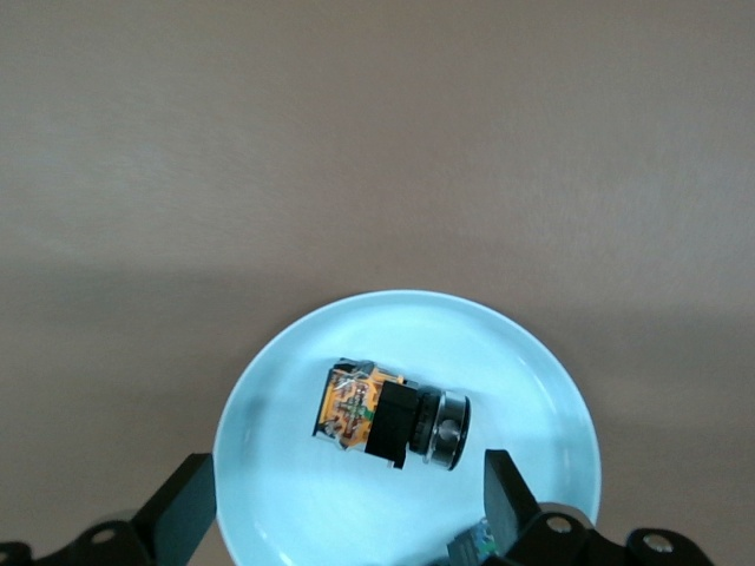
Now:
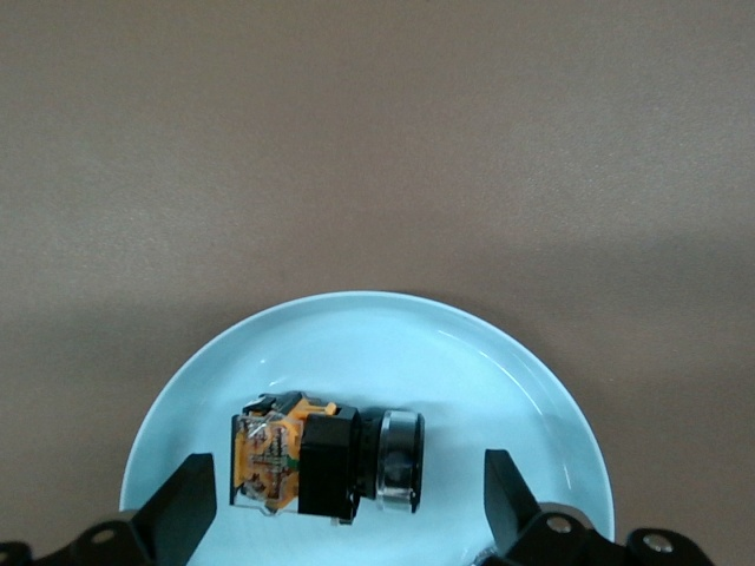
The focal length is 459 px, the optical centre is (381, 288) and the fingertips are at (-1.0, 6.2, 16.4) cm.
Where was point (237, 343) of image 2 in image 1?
[335, 314]
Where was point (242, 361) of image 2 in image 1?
[332, 330]
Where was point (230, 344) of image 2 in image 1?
[330, 314]
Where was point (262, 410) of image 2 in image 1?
[347, 370]
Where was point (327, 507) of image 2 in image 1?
[387, 452]
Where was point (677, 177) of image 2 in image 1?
[699, 256]
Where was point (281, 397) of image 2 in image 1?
[359, 363]
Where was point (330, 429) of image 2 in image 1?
[401, 394]
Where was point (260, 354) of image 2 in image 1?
[347, 326]
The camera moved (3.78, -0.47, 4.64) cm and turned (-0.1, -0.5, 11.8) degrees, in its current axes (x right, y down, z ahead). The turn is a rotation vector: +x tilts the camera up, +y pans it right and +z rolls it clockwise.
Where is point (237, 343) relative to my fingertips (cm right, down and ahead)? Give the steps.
In image 1: (335, 314)
Lens distortion: small
Corrected for the turn = (335, 314) rotated by (0.1, 0.5, -11.8) degrees = (345, 322)
Shift in x = 345 - 237 = 108 px
Pixels from centre = 345 - 381 = -36 px
Depth = (focal length * move right - pixels from centre * move ahead) / shift = (459 * 3.78 - (-36) * 4.64) / 108 = (1735.02 - (-167.04)) / 108 = 1902.06 / 108 = 17.6 cm
Right of the camera = (x - centre x) * depth / focal length = (237 - 381) * 17.6 / 459 = -5.5 cm
Down from the camera = (y - centre y) * depth / focal length = (343 - 288) * 17.6 / 459 = 2.1 cm
From the fingertips = (right, down, depth) - fingertips = (-5.5, 2.1, 17.6) - (-1.0, 6.2, 16.4) = (-4.5, -4.1, 1.2) cm
Would the fingertips close on that exact spot? no
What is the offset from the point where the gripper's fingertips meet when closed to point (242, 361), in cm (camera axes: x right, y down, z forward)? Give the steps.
In image 1: (332, 330)
Lens distortion: small
Corrected for the turn = (332, 330) rotated by (0.1, 0.5, -11.8) degrees = (346, 338)
Shift in x = 346 - 242 = 104 px
Pixels from centre = 346 - 381 = -35 px
Depth = (focal length * move right - pixels from centre * move ahead) / shift = (459 * 3.78 - (-35) * 4.64) / 104 = (1735.02 - (-162.4)) / 104 = 1897.42 / 104 = 18.2 cm
Right of the camera = (x - centre x) * depth / focal length = (242 - 381) * 18.2 / 459 = -5.5 cm
Down from the camera = (y - centre y) * depth / focal length = (361 - 288) * 18.2 / 459 = 2.9 cm
From the fingertips = (right, down, depth) - fingertips = (-5.5, 2.9, 18.2) - (-1.0, 6.2, 16.4) = (-4.5, -3.3, 1.8) cm
Would the fingertips close on that exact spot? no
